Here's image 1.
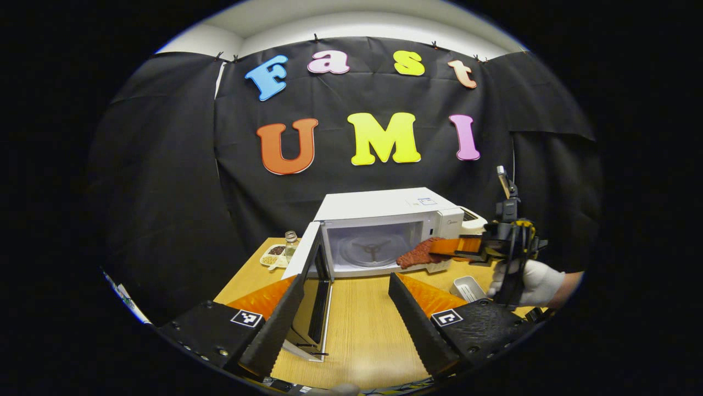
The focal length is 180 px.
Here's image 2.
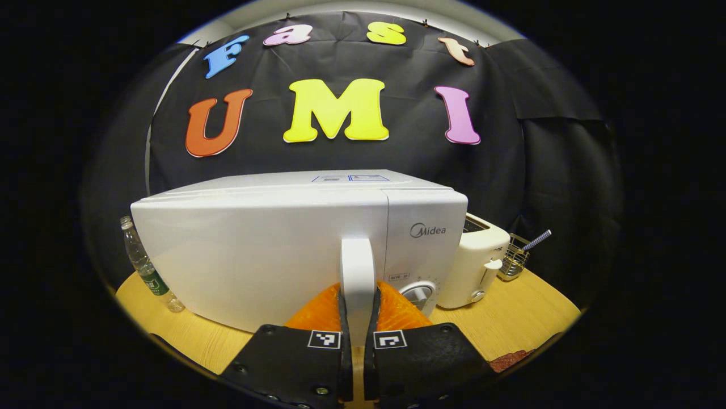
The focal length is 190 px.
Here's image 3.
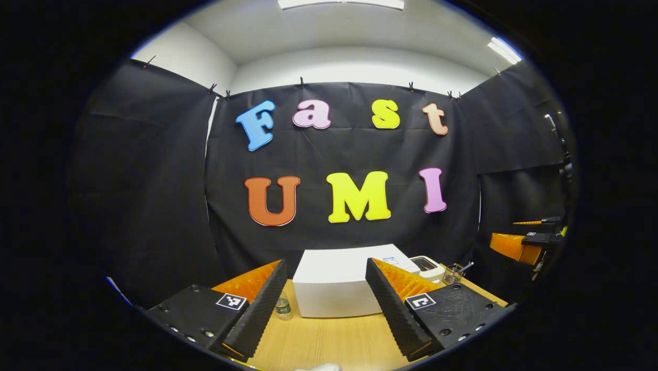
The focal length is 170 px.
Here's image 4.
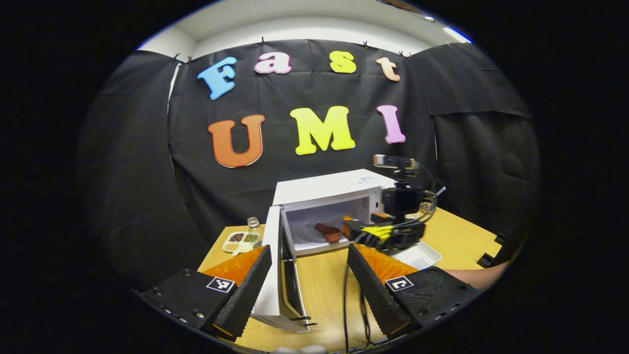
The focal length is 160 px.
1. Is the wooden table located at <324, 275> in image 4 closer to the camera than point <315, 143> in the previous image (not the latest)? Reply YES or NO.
YES
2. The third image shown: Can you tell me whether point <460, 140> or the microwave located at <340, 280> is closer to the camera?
microwave located at <340, 280>
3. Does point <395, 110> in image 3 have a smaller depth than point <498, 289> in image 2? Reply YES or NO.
NO
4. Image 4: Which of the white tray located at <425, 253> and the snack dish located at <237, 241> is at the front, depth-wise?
white tray
